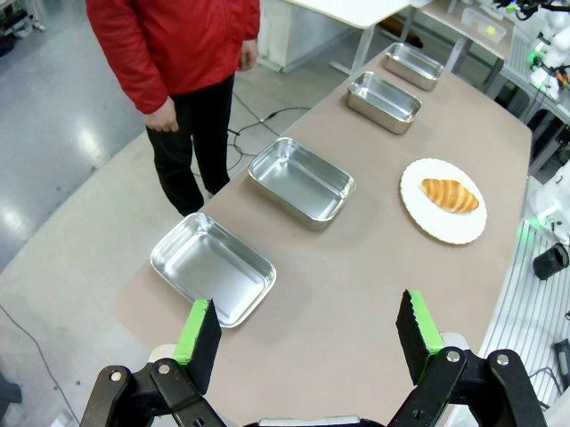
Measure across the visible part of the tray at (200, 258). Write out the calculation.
True span ≈ 12.8 cm
Edges: (188, 299), (236, 237)
Span in pixels = √((236 − 188)² + (299 − 237)²) = 78 px
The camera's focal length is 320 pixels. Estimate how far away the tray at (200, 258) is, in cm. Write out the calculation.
Distance from the camera = focal length × true span / span in pixels = 320 × 12.8 / 78 = 52.5 cm
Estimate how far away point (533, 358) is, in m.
0.641
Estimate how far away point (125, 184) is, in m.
1.658
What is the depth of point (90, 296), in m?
1.329
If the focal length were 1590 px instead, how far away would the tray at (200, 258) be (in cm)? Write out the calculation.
Distance from the camera = focal length × true span / span in pixels = 1590 × 12.8 / 78 = 260.9 cm
